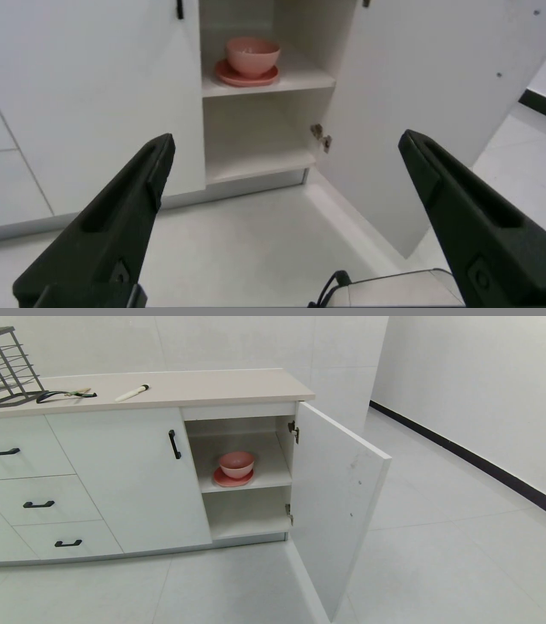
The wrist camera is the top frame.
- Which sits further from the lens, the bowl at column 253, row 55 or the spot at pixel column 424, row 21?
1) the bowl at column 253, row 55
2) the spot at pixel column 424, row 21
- 1)
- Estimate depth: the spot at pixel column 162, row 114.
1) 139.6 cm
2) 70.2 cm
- 2)
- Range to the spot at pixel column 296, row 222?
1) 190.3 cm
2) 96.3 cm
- 2)
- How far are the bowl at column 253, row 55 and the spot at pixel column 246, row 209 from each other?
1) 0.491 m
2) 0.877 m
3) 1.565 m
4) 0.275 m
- 1)
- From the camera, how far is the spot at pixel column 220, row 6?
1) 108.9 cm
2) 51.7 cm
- 1)
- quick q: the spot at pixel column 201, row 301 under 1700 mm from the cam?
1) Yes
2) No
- 1)
